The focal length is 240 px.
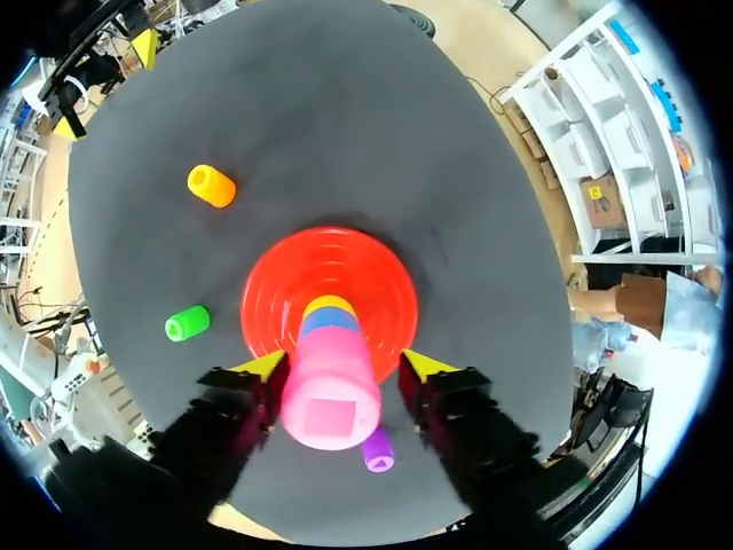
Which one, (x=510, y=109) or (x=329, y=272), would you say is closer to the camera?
(x=329, y=272)

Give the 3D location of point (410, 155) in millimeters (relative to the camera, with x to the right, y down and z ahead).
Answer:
(62, -121, 236)

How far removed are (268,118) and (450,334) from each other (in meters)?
0.315

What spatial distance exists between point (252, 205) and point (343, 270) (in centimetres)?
11.5

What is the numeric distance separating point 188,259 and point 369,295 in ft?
0.649

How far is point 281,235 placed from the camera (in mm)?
229

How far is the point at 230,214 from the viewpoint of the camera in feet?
0.737

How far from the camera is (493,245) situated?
24.5cm

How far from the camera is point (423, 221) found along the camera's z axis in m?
0.239

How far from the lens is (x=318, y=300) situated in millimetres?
203

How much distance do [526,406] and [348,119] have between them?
46.7 centimetres

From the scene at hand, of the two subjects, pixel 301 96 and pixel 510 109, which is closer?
pixel 301 96

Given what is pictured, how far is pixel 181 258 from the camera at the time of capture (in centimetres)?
22.1

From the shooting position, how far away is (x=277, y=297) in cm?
20.9

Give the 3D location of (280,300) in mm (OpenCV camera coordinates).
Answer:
(-65, 29, 209)

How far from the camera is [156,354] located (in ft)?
0.719

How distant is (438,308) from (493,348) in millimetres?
99

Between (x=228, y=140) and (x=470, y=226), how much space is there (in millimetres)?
288

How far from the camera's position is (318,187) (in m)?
0.231

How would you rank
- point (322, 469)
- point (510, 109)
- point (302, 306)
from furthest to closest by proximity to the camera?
1. point (510, 109)
2. point (322, 469)
3. point (302, 306)

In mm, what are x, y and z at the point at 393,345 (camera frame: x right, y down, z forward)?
(38, 73, 218)

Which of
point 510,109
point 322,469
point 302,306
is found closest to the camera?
point 302,306

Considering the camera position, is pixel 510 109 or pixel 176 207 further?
pixel 510 109
